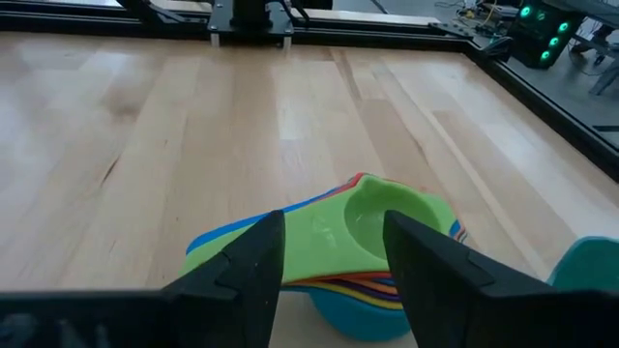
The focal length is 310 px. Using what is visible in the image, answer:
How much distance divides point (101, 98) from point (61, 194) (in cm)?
14.1

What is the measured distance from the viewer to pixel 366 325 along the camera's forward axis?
0.553ft

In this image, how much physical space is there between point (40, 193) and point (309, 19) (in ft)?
1.434

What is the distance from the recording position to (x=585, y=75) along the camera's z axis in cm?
279.1

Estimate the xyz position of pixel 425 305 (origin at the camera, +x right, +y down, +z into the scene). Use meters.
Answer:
(0.029, 0.033, 0.077)

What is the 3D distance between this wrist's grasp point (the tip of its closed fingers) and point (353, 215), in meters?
0.059

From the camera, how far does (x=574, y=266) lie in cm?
18.4

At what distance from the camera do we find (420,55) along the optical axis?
1.678 feet

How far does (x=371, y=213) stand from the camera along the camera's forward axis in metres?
0.175

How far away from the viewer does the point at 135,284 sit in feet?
0.630

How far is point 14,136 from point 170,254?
20.1 centimetres

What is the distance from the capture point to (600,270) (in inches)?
7.40

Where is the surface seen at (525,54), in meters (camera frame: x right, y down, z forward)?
(2.037, -1.103, 2.917)

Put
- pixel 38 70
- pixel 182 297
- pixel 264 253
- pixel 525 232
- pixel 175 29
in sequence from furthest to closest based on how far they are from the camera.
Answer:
1. pixel 175 29
2. pixel 38 70
3. pixel 525 232
4. pixel 264 253
5. pixel 182 297

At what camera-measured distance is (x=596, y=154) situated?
1.096ft

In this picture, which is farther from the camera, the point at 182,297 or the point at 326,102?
the point at 326,102

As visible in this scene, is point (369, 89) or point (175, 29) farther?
point (175, 29)

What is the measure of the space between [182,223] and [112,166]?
3.56 inches

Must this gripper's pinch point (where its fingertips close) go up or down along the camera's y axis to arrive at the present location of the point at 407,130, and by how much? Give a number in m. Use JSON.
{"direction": "up", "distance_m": 0.065}

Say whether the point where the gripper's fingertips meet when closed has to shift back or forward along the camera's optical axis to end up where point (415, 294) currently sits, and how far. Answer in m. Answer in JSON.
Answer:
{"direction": "back", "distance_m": 0.027}

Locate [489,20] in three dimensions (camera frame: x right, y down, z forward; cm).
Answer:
(203.1, -169.7, 348.7)

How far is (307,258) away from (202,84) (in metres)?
0.301

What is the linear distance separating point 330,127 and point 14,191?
272mm

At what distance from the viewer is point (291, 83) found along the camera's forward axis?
0.399 meters

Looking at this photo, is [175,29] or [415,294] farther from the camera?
[175,29]

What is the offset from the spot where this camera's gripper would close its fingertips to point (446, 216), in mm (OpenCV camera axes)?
(62, 5, 56)

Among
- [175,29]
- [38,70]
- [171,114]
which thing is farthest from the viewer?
[175,29]
